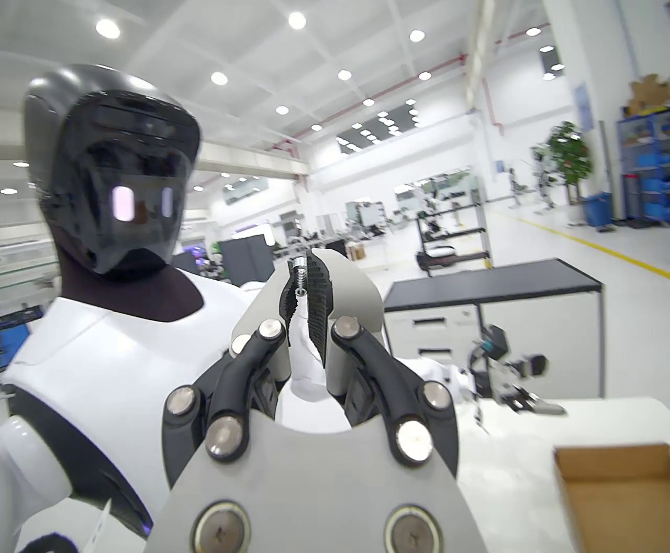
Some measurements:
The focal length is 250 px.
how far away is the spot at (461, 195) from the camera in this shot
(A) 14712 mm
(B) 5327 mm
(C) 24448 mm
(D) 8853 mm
B
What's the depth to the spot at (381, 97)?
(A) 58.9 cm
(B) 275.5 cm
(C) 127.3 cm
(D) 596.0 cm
D
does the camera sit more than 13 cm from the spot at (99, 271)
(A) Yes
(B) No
A
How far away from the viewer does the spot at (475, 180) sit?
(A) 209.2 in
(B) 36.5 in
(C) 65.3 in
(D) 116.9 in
A
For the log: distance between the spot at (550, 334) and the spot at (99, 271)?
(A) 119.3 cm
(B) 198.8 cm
A
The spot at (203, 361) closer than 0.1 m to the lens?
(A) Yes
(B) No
B
